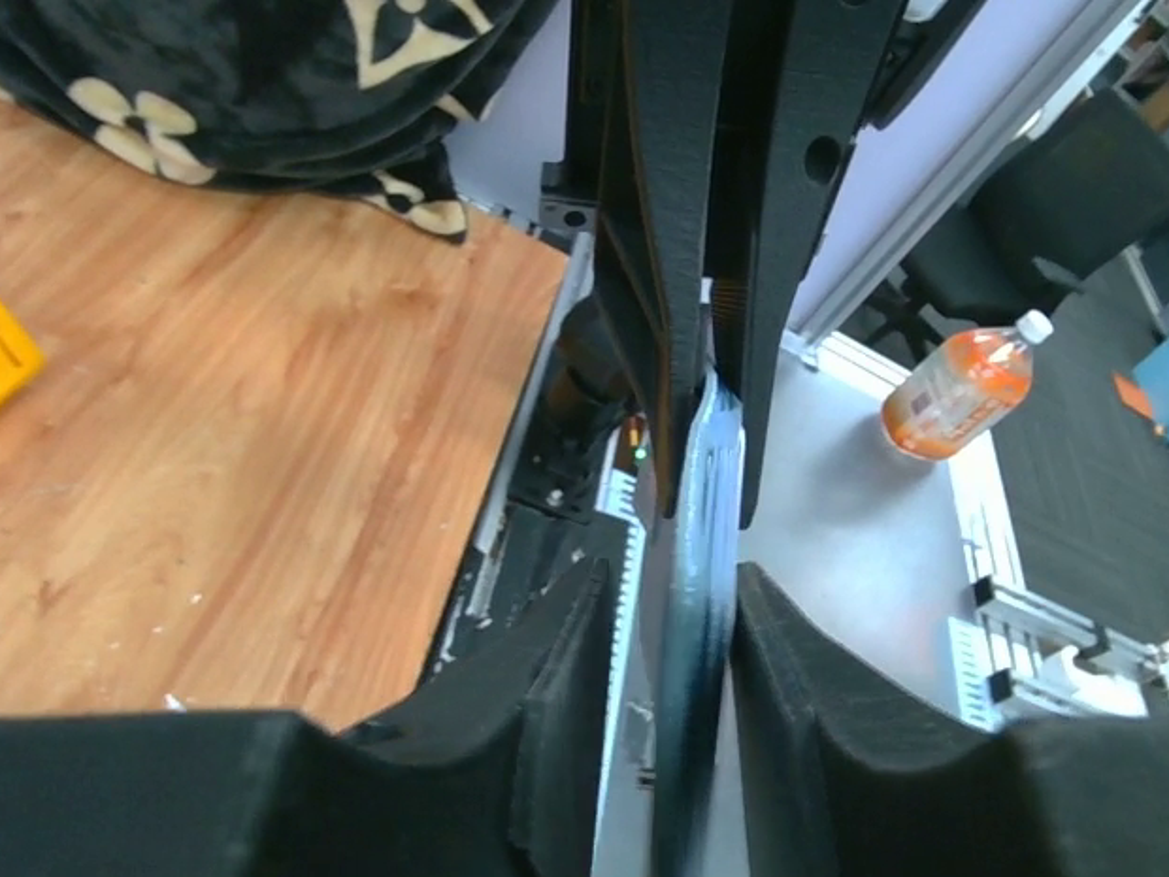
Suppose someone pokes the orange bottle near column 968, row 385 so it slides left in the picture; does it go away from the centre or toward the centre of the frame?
Toward the centre
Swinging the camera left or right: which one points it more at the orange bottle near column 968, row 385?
Right
